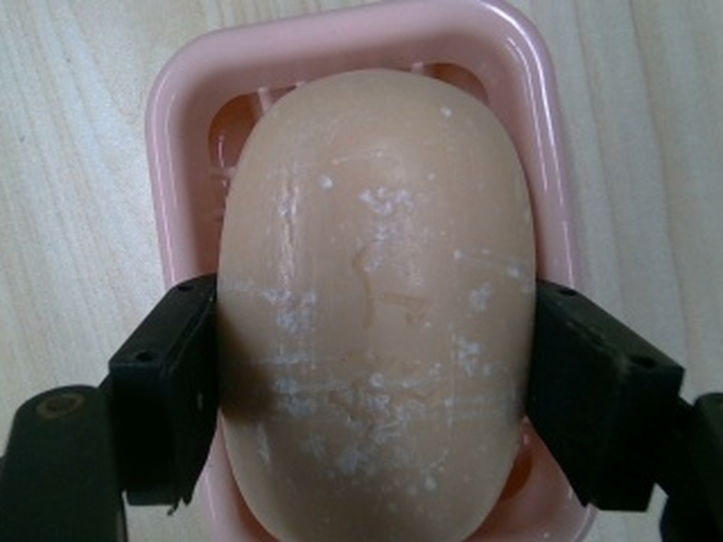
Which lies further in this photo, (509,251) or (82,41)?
(82,41)

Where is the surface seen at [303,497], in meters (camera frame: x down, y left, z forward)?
(0.034, 0.009, 0.073)

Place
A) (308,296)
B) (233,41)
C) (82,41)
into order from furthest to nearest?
(82,41)
(233,41)
(308,296)

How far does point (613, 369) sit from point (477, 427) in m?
0.020

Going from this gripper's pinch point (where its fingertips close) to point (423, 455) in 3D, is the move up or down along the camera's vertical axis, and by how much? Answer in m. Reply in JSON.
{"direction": "down", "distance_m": 0.020}

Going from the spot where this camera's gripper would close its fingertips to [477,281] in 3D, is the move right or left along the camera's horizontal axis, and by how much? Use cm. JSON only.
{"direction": "right", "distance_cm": 1.7}

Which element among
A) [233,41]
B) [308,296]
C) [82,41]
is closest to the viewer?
[308,296]

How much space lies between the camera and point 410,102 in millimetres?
74

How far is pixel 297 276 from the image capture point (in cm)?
6.9

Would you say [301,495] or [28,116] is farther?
[28,116]

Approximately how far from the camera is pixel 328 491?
71 mm

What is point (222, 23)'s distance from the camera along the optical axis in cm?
13.1

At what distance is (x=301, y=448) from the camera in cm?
7.0

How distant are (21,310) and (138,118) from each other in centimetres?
6.5

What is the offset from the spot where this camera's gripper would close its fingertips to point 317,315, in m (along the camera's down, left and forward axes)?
(0.000, 0.005, -0.044)

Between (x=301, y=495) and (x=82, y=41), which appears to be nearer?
(x=301, y=495)

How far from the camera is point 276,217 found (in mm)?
70

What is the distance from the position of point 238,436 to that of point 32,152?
109 mm

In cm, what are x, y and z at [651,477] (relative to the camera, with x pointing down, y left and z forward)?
(2.8, -3.9, 7.0)

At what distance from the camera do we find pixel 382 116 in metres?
0.072

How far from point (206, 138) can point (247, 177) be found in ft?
0.117

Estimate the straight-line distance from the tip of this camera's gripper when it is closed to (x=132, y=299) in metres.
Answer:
0.068

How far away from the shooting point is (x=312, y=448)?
7.0 centimetres

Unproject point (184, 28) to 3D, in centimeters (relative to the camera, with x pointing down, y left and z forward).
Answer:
(-6.7, 4.9, 13.1)

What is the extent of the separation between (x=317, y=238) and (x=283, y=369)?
0.063 ft

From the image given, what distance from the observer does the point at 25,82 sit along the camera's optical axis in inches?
5.13
